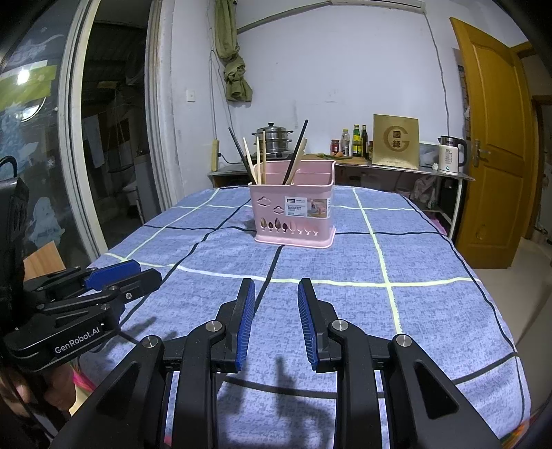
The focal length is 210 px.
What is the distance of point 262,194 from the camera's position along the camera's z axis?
0.364 m

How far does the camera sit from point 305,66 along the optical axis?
1332 millimetres

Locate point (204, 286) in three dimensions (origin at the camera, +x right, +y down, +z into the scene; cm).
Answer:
(-10.2, 7.9, 29.0)

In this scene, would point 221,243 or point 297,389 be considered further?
point 221,243

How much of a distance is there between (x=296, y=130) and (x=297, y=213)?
4.904 feet

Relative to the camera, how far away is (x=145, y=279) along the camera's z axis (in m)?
0.141

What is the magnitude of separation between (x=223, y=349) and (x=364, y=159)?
145.8 cm

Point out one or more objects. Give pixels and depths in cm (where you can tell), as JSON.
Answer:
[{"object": "pink plastic basket", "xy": [293, 214], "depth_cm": 35.8}, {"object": "blue checked cloth", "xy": [414, 259], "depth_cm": 28.9}, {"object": "gold box", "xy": [395, 142], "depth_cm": 100.9}, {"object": "white kettle", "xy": [450, 155]}, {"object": "yellow door", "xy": [497, 145]}]

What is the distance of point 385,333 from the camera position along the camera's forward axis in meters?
0.185

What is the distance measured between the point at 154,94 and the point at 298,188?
4.370 feet

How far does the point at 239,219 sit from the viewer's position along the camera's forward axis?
509 mm

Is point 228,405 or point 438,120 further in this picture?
point 438,120

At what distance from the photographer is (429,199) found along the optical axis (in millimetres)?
1296

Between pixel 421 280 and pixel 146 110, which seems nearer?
pixel 421 280

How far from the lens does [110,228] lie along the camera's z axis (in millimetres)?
2481

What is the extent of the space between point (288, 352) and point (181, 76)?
1.555 metres

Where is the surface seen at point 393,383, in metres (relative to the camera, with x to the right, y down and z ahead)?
(0.042, 0.053, 0.052)

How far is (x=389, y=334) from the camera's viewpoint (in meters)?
0.182
